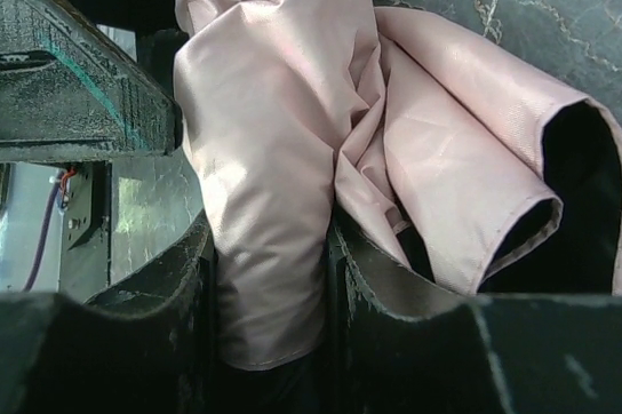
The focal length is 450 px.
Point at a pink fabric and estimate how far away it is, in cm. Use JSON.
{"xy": [318, 97], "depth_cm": 11.0}
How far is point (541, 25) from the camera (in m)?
0.113
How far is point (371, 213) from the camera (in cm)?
10.5
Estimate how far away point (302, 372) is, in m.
0.112
